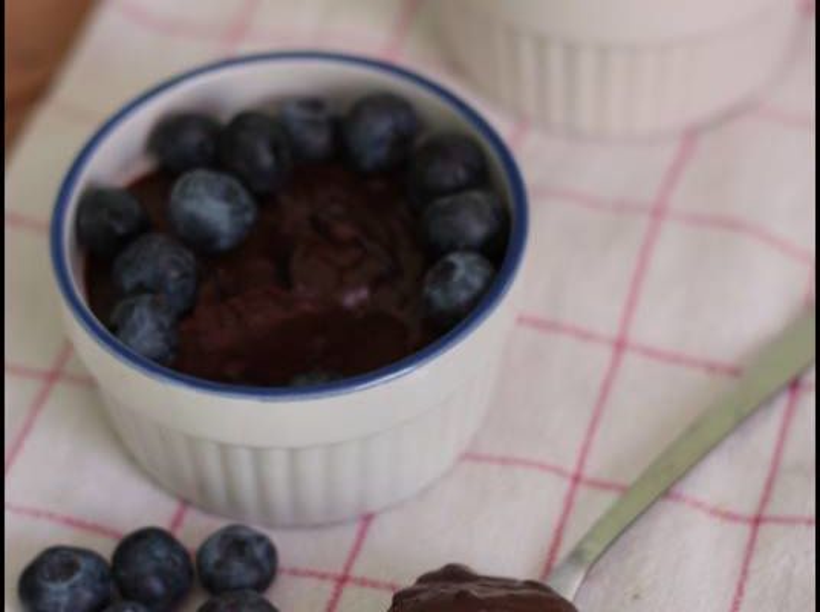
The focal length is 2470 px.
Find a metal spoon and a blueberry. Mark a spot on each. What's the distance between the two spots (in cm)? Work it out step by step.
Metal spoon: pixel (692, 449), depth: about 46.1 cm
Blueberry: pixel (211, 210), depth: about 45.4 cm
Offset in the image plane: about 9.9 cm
Depth offset = 46.1 - 45.4 = 0.7 cm
Straight-line distance = sqrt(offset in the image plane^2 + depth offset^2) = sqrt(9.9^2 + 0.7^2) = 9.9 cm
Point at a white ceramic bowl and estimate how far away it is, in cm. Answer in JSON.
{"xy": [289, 424], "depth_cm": 43.3}
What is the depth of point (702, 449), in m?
0.46
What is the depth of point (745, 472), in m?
0.46
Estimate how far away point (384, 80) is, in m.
0.48
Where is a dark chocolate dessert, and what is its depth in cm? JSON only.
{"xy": [294, 244], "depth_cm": 45.7}
